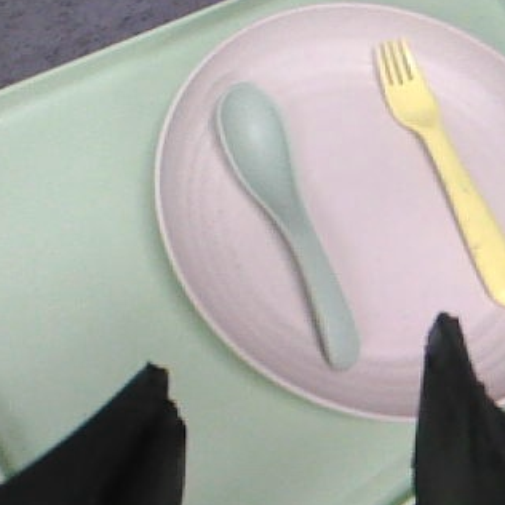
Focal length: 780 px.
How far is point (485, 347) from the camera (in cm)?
38.3
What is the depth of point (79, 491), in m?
0.08
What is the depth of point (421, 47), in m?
0.43
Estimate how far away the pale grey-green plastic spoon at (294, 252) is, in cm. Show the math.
Actual size ≈ 14.9 cm
Opposite edges: (234, 84), (337, 369)
Size in the image = √((337 − 234)² + (369 − 84)²) = 303 px
Depth = focal length × actual size ÷ size in the image = 780 × 14.9 ÷ 303 = 38.4 cm
